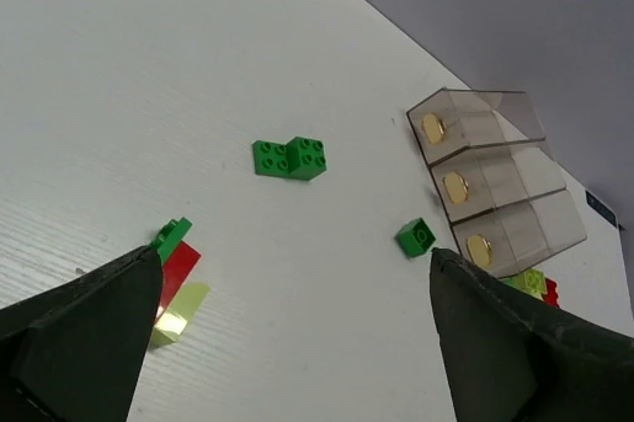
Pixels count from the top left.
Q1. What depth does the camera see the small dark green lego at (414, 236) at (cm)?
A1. About 53.1cm.

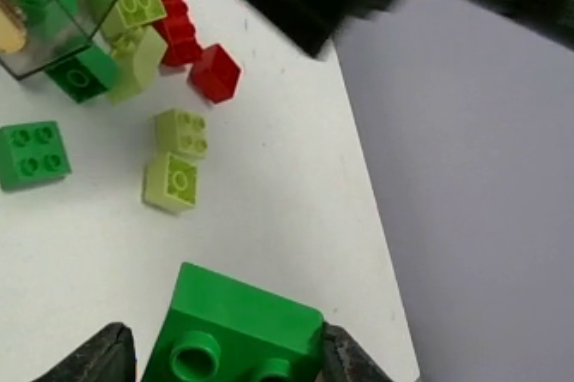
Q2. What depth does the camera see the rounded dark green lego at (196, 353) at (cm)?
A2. About 13.1cm.

